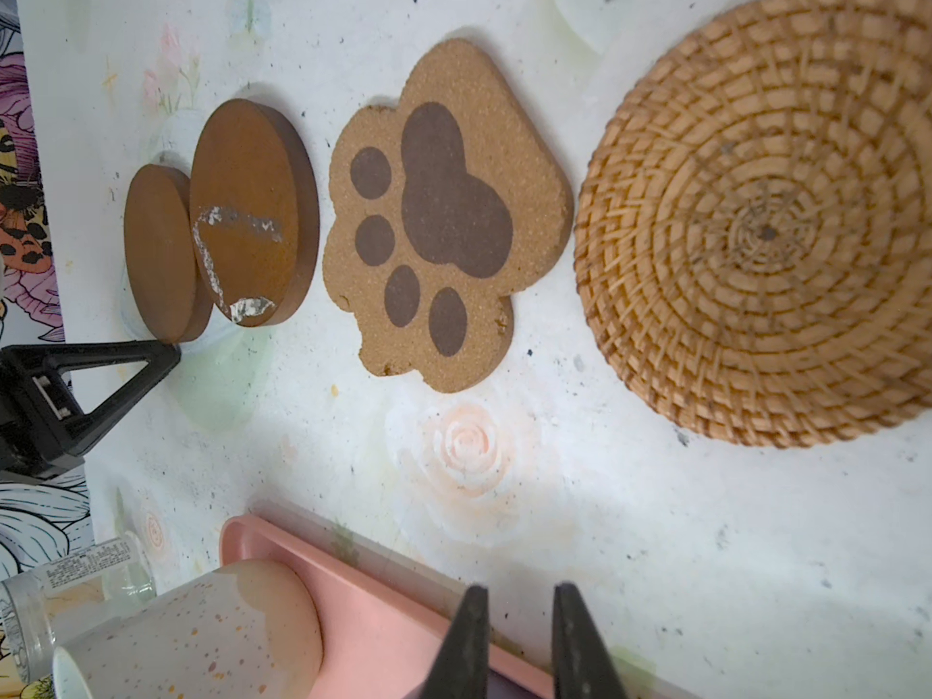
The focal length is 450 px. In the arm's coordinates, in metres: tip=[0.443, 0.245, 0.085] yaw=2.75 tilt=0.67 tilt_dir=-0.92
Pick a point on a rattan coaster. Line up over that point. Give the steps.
Rattan coaster: at (817, 216)
Where the gripper would land: (631, 485)
Error right in the image ≈ 0.046 m
Error up in the image ≈ 0.077 m
Image right, in the arm's axes = (cos(yaw), sin(yaw)) = (cos(2.75), sin(2.75)) = (-0.924, 0.382)
Image up, in the arm's axes = (-sin(yaw), cos(yaw)) = (-0.382, -0.924)
Move = error right * image right + error up * image up = 0.046 * (-0.924, 0.382) + 0.077 * (-0.382, -0.924) = (-0.072, -0.054) m
Goal = tip + move = (0.443, 0.245) + (-0.072, -0.054) = (0.371, 0.191) m
Length of the move = sqrt((-0.072)^2 + (-0.054)^2) = 0.090 m
Lined up before moving (within 0.02 m)? 0.090 >= 0.02, so no
